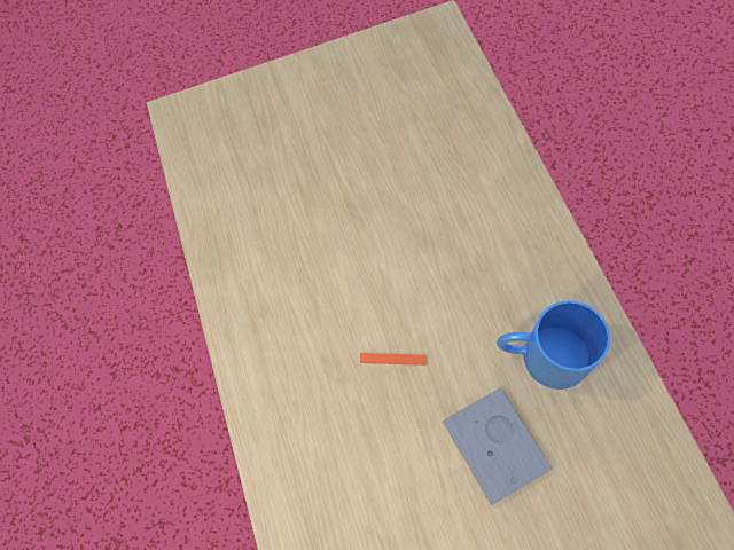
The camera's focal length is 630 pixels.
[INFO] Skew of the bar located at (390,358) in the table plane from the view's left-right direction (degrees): 3 degrees
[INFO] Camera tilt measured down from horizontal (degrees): 67 degrees
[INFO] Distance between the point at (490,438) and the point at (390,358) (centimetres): 15 cm
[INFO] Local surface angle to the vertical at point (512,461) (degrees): 90 degrees
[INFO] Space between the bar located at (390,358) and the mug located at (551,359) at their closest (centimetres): 9 cm
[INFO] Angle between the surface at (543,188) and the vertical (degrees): 90 degrees
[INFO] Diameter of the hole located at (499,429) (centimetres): 3 cm
